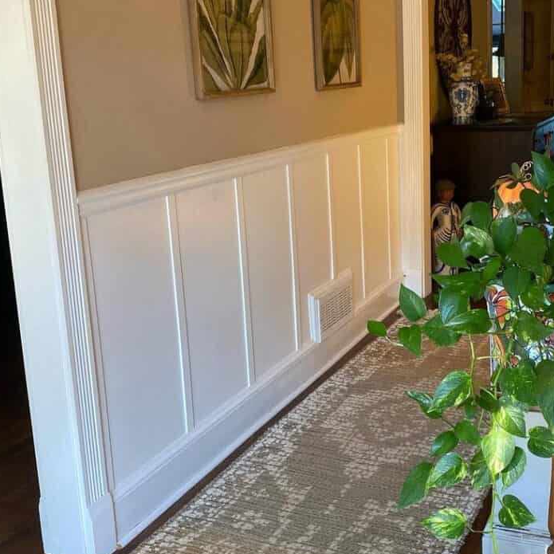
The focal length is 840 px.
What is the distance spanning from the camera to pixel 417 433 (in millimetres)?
2911

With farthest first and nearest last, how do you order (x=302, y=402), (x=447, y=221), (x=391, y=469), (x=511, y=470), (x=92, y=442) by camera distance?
(x=447, y=221) → (x=302, y=402) → (x=391, y=469) → (x=92, y=442) → (x=511, y=470)

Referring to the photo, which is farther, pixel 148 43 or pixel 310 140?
pixel 310 140

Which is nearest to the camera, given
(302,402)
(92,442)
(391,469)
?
(92,442)

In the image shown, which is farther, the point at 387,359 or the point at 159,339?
the point at 387,359

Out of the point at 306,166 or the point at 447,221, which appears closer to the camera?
the point at 306,166

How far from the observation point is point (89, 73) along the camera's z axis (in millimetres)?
2190

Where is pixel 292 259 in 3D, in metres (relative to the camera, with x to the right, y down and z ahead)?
(0.06, -0.07, 3.33)

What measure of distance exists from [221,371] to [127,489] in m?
0.59

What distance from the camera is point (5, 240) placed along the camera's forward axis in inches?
188

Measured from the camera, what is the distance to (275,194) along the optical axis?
315 centimetres

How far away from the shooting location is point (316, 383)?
3.48 m

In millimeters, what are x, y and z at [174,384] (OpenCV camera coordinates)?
(-315, 330, 2596)

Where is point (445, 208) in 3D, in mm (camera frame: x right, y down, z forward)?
(981, -400, 4828)

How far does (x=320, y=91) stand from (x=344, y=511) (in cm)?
182

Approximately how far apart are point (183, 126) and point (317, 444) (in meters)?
1.16

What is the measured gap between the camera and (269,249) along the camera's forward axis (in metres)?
3.14

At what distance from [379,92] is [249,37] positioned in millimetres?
1405

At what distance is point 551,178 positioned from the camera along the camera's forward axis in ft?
4.41

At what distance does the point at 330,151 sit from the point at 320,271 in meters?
0.52

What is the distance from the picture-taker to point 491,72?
6457mm

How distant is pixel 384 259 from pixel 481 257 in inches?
120

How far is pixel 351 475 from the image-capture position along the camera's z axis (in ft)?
8.68
